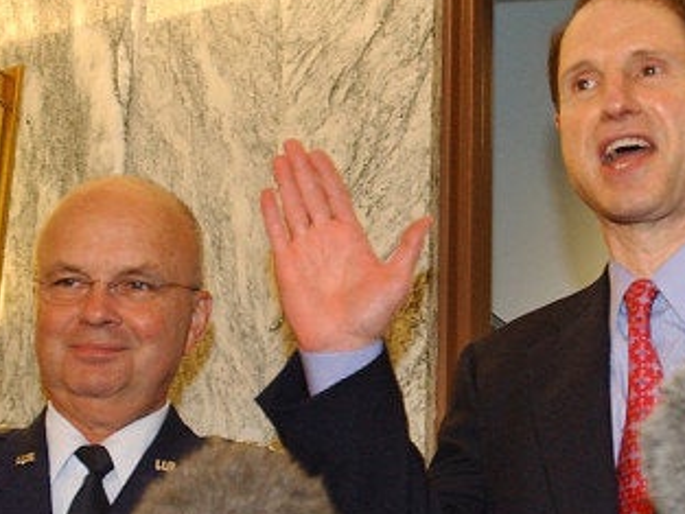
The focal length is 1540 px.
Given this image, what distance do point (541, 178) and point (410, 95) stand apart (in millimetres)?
2696

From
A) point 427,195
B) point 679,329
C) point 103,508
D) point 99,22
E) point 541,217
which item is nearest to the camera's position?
point 679,329

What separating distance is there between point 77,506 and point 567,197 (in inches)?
162

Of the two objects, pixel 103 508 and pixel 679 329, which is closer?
pixel 679 329

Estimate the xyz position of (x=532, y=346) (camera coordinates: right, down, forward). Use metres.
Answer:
(0.23, 0.11, 1.89)

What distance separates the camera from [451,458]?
1.84 metres

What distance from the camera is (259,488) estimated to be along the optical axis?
53 centimetres

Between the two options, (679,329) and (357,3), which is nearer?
(679,329)

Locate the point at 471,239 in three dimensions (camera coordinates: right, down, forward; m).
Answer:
(0.28, -0.04, 3.28)

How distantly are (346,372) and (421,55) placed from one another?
222 centimetres

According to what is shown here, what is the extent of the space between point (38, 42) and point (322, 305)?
2909 millimetres

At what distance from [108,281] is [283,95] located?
3.59 feet

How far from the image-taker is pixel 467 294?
326 cm

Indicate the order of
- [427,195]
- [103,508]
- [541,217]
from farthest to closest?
[541,217]
[427,195]
[103,508]

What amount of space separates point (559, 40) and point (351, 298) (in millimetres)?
1114

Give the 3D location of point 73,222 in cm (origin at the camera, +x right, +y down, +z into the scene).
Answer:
(-46, -6, 266)

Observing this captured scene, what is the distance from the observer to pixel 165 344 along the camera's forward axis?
260 cm

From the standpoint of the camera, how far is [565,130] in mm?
2108

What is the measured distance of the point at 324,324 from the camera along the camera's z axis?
4.23ft

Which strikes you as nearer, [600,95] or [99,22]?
[600,95]

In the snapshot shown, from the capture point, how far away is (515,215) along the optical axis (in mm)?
6081

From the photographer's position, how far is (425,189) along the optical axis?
3303mm

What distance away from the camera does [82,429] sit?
2520 mm
